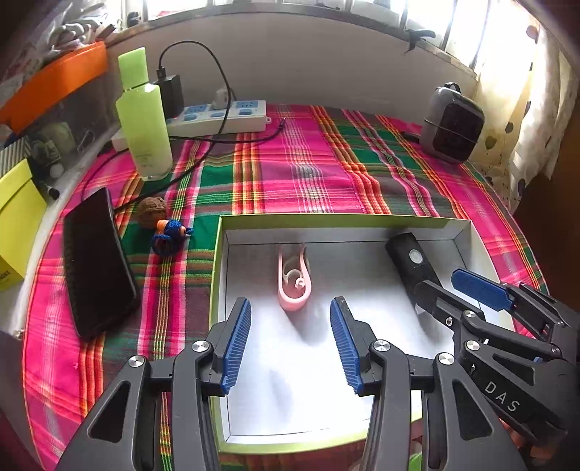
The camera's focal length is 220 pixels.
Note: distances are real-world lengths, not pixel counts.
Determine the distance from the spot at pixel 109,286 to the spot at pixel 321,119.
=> around 37.6 cm
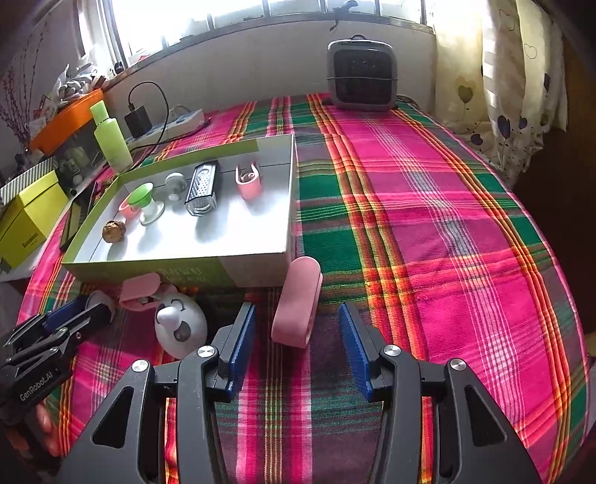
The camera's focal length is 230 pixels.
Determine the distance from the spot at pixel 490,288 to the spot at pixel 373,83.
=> around 34.0 cm
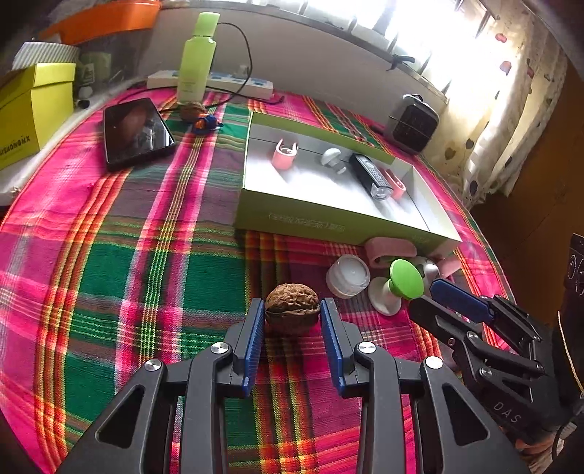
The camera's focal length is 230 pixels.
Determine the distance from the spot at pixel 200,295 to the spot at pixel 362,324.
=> around 10.8 cm
